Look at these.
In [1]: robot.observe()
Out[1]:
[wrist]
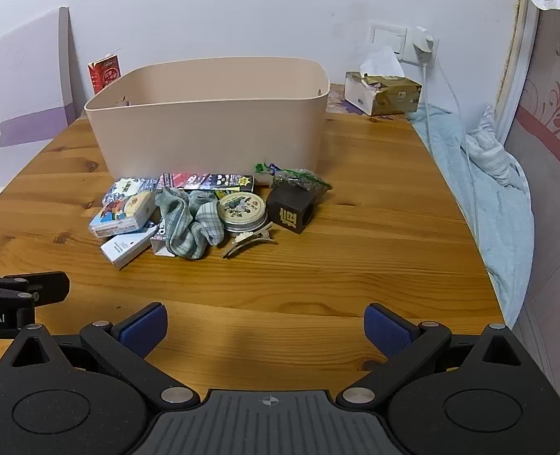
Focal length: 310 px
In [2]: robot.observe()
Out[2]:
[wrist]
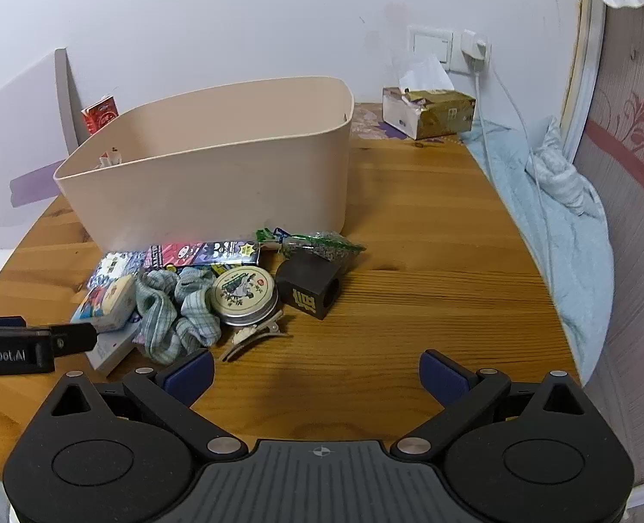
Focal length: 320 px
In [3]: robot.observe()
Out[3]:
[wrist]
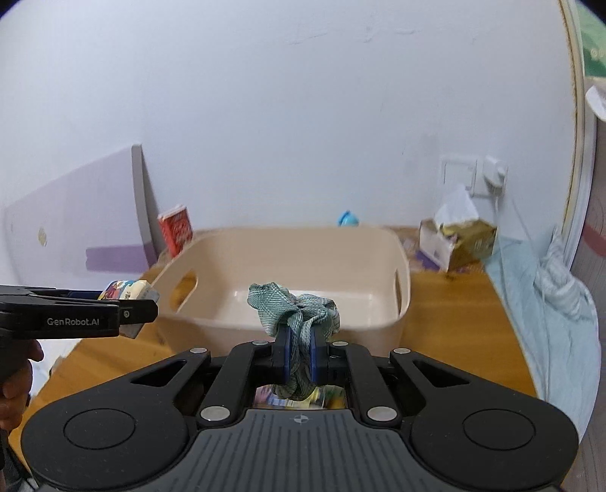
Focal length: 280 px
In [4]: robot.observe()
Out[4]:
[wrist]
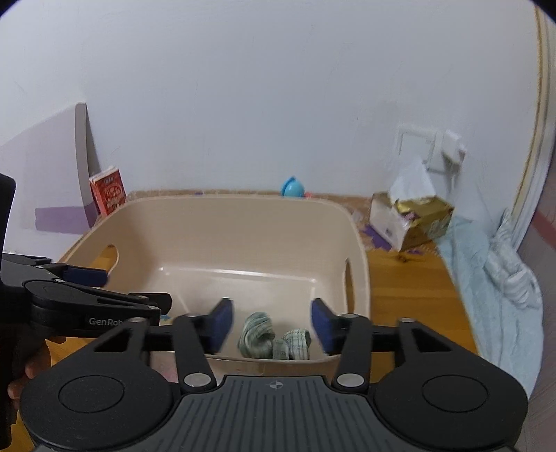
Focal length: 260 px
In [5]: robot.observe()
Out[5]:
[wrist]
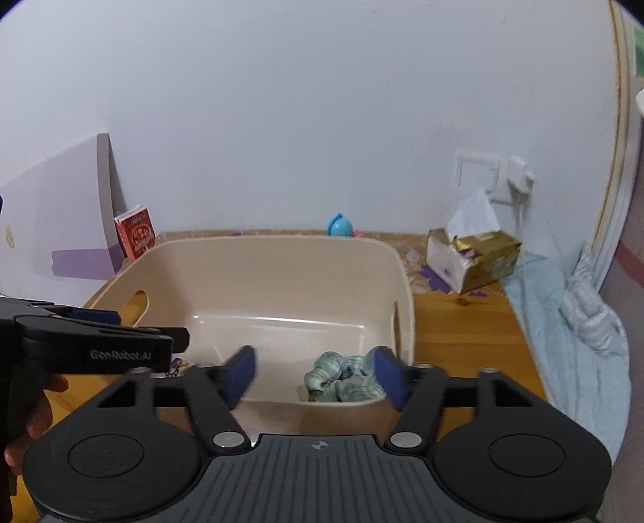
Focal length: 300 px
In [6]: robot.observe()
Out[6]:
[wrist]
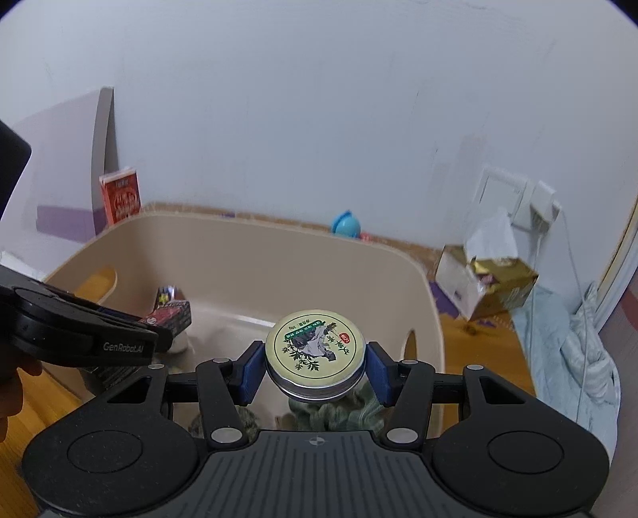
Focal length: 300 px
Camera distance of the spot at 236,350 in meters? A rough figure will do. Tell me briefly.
Looks like 0.29 m.

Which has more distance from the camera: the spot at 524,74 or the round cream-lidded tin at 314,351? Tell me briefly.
The spot at 524,74 is farther.

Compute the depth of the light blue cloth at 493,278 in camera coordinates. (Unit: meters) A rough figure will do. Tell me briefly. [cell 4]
Around 0.40 m.

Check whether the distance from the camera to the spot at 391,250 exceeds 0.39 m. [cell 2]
No

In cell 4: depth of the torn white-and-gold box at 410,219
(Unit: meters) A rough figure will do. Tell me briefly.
Depth: 0.38 m.

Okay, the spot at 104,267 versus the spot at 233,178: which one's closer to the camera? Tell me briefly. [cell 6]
It looks like the spot at 104,267 is nearer.

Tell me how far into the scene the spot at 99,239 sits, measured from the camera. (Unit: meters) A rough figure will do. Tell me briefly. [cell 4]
Approximately 0.27 m.

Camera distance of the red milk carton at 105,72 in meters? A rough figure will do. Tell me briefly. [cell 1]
Roughly 0.50 m from the viewpoint.

